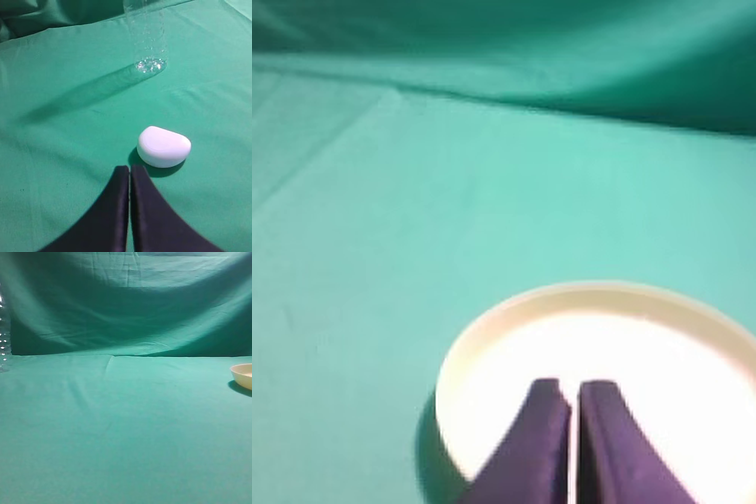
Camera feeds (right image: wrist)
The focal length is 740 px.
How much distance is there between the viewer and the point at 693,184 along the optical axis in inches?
24.50

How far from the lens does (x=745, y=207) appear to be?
59.2cm

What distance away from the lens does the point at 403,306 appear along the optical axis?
0.478m

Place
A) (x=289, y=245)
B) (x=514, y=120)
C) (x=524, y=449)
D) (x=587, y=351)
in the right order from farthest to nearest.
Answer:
(x=514, y=120)
(x=289, y=245)
(x=587, y=351)
(x=524, y=449)

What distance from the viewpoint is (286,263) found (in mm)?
515

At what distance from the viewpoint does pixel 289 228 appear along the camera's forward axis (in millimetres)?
552

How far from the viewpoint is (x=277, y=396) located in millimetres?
412

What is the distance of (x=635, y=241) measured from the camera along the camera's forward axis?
1.787 feet

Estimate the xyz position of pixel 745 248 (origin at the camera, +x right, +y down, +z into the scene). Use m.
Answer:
(0.180, -0.002, 0.541)

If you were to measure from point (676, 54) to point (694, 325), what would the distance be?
13.68 inches

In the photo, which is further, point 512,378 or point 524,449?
point 512,378

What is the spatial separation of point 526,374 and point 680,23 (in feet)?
1.354

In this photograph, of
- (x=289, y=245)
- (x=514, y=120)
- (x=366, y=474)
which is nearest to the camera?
(x=366, y=474)

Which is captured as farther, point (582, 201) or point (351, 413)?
point (582, 201)

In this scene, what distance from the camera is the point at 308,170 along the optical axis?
24.80 inches

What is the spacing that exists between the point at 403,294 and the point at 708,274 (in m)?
0.209

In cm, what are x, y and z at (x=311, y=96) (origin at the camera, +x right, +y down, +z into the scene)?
(-19.1, -15.7, 76.4)

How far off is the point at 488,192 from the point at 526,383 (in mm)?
225

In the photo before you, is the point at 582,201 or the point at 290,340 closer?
the point at 290,340

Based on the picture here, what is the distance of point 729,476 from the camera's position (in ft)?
1.188

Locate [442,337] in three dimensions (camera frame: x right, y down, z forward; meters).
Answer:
(-0.036, 0.051, 0.452)

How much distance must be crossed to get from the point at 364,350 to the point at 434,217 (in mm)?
154
